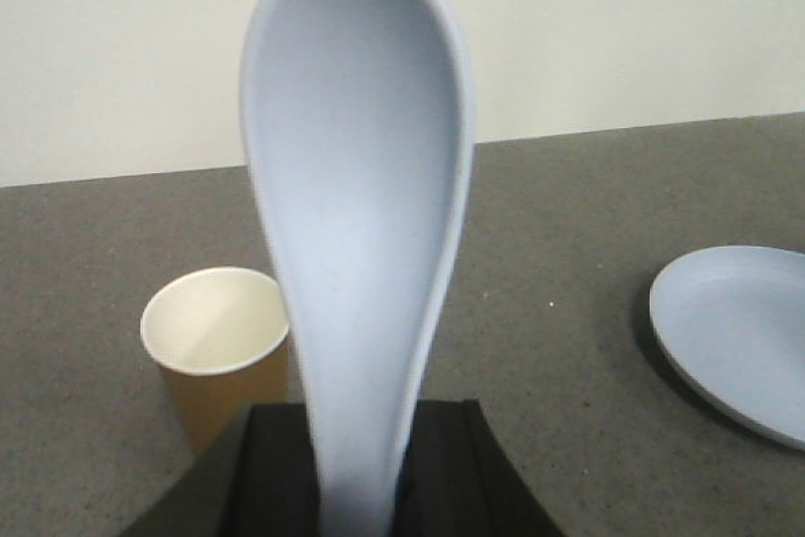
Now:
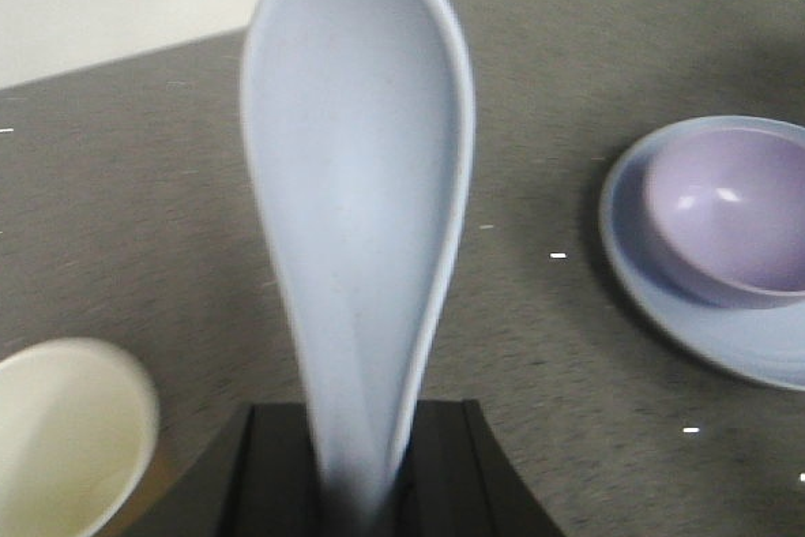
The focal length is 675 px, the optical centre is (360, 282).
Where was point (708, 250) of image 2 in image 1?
[743, 341]
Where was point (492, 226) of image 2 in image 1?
[555, 305]
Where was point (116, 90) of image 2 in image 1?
hidden
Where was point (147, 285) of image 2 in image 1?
hidden
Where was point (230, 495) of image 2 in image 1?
on the gripper
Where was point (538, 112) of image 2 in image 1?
[603, 233]
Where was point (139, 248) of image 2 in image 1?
hidden
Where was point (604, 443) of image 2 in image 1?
[638, 472]
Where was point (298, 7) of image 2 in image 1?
moved
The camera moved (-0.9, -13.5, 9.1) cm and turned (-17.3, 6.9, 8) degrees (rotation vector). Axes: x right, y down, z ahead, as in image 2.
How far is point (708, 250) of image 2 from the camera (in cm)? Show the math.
Match in image 1: (743, 341)
Lens distortion: small
With the camera's turn undone = (743, 341) rotated by (17.3, -6.9, -8) degrees = (642, 90)
Parallax in y = 90 − 250 = -160 px
Pixels from centre = 90 − 282 = -192 px
Depth = (focal length × move down − pixels from centre × move ahead) / parallax = (675 × (-13.5) − (-192) × 9.1) / (-160) = (-9112.5 − (-1747.2)) / (-160) = -7365.3 / (-160) = 46.0 cm
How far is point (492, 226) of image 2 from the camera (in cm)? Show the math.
Match in image 1: (555, 305)
Lens distortion: small
With the camera's turn undone = (555, 305) rotated by (17.3, -6.9, -8) degrees = (462, 77)
Parallax in y = 77 − 226 = -149 px
Pixels from centre = 77 − 282 = -205 px
Depth = (focal length × move down − pixels from centre × move ahead) / parallax = (675 × (-13.5) − (-205) × 9.1) / (-149) = (-9112.5 − (-1865.5)) / (-149) = -7247 / (-149) = 48.6 cm
